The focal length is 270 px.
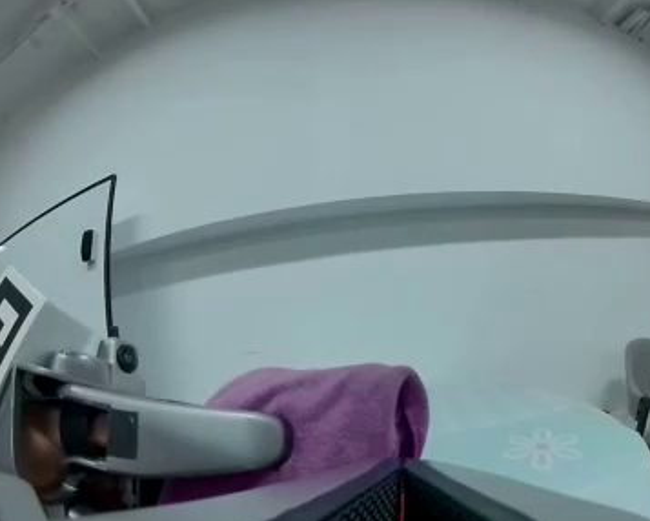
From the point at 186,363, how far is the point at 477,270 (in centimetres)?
125.2

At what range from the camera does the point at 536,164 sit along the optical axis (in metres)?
0.897

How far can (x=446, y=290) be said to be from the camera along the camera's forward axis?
0.982m

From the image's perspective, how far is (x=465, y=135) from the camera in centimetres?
96.1

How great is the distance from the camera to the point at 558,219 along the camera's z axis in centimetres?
96.8

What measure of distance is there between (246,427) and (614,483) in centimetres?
48.3

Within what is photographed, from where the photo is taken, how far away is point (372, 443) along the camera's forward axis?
0.344 ft

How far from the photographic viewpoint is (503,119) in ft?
3.153

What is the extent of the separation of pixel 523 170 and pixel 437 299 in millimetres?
633

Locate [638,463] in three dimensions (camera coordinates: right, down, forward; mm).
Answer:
(454, 291, 160)

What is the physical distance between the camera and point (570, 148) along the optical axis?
35.15 inches

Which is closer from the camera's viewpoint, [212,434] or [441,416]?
[212,434]

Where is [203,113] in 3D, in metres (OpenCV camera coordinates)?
(-0.524, -0.611, 1.138)

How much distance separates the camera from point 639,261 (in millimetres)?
849

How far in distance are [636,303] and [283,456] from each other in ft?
5.651

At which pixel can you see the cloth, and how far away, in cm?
(317, 410), 11.7 cm

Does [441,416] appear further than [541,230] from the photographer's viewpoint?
No

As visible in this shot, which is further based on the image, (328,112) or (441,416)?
(328,112)
